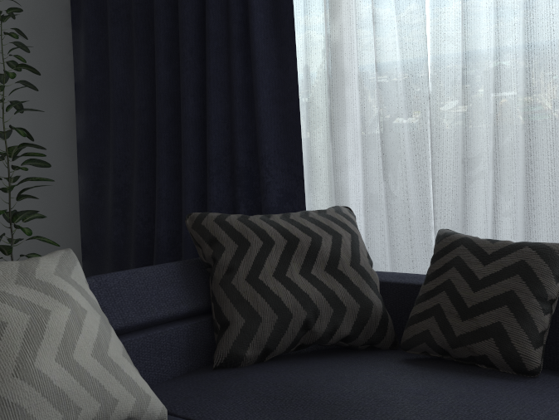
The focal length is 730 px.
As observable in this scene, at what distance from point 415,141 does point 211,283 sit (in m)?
1.19

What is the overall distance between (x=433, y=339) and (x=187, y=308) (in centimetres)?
69

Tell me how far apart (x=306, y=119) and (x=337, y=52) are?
0.33 metres

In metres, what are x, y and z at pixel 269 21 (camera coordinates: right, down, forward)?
(-0.04, -0.86, 3.32)

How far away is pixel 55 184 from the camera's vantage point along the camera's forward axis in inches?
162

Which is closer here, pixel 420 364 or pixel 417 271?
pixel 420 364

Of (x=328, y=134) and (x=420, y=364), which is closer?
(x=420, y=364)

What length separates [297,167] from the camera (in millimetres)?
3276

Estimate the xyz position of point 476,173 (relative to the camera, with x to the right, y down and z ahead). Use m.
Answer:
(0.75, -0.14, 2.81)

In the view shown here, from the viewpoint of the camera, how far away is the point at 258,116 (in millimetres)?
3336

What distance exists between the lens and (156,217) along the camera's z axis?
3.77 metres

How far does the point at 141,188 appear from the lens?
387cm

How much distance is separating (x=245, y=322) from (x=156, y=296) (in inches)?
10.4

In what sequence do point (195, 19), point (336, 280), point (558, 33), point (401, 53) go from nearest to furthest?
1. point (336, 280)
2. point (558, 33)
3. point (401, 53)
4. point (195, 19)

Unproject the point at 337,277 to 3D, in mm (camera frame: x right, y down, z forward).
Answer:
(170, 200, 2205)

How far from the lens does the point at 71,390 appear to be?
1.48 metres

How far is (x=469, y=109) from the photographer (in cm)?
277

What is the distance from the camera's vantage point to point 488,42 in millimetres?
2790

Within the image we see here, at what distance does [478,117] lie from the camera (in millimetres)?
2798

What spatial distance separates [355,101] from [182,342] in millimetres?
1506

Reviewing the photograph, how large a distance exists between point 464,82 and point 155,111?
173cm

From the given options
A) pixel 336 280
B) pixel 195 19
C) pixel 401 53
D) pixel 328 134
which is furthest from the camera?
pixel 195 19
